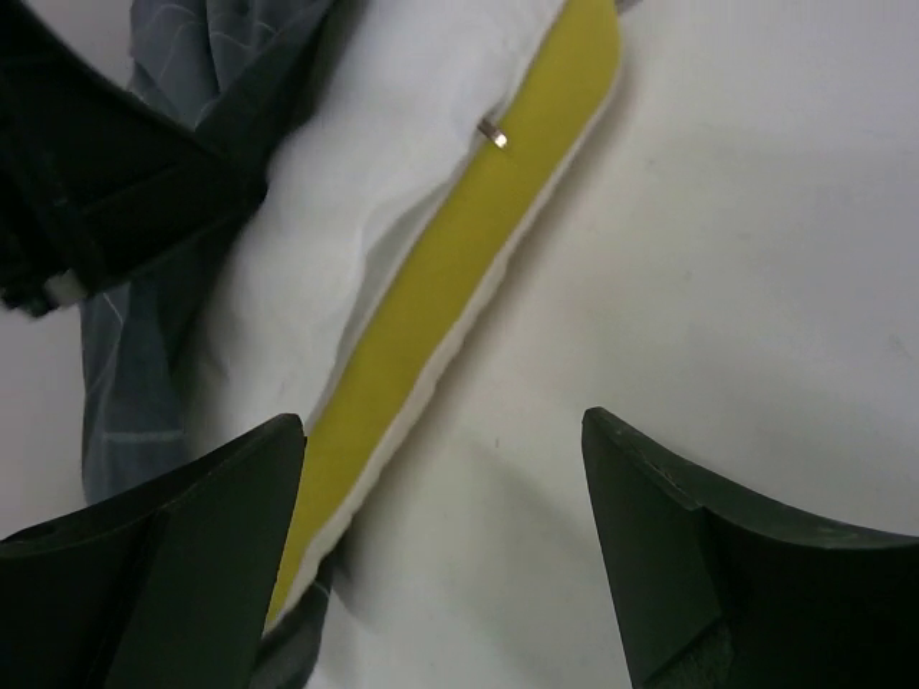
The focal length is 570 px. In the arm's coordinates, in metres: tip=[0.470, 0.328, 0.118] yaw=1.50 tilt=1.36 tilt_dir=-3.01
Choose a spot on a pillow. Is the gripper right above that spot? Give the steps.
Pillow: at (431, 273)
Spot straight below the gripper: (606, 468)
Gap right in the picture ≈ -0.015 m
Gap up in the picture ≈ 0.055 m
Picture right, in the arm's axes = (cos(yaw), sin(yaw)) = (cos(1.50), sin(1.50)) = (0.071, 0.997)
Picture up, in the arm's axes = (-sin(yaw), cos(yaw)) = (-0.997, 0.071)
Move = gap right · picture right + gap up · picture up = -0.015 · (0.071, 0.997) + 0.055 · (-0.997, 0.071) = (-0.056, -0.011) m
Goal = tip + move = (0.470, 0.328) + (-0.056, -0.011) = (0.414, 0.317) m
Length of the move = √((-0.056)² + (-0.011)²) = 0.057 m
Lined up (within 0.02 m)? 0.057 ≥ 0.02, so no
